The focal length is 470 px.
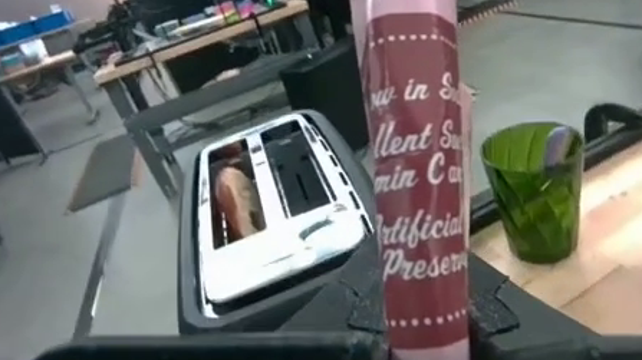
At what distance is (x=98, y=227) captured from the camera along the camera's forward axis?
2781 mm

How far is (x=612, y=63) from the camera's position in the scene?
8.871ft

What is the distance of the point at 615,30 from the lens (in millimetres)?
3115

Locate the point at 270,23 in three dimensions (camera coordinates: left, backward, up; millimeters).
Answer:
(286, -2688, 907)

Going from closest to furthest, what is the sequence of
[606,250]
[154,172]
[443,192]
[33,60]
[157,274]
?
[443,192] < [606,250] < [157,274] < [154,172] < [33,60]

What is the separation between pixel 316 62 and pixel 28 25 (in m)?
3.122

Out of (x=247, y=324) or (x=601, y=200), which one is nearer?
(x=247, y=324)

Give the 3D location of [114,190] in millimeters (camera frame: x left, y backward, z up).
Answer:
(1319, -3118, -61)

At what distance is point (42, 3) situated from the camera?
4.258 meters

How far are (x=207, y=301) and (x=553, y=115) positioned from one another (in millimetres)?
2547

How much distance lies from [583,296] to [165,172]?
271.4cm

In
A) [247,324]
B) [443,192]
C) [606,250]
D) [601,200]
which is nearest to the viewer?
[443,192]

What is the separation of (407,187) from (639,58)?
3.353 metres

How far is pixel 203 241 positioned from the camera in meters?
0.290

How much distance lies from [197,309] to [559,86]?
9.540 ft

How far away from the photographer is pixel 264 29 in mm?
2731

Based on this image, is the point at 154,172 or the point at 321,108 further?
the point at 154,172

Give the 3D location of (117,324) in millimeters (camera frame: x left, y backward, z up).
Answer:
(807, -1954, -576)

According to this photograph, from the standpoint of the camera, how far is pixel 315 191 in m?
0.304

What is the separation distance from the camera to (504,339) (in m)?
0.055

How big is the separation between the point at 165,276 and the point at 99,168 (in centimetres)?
175.3

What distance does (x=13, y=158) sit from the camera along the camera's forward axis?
424.8 centimetres

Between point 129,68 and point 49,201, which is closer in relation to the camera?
point 129,68
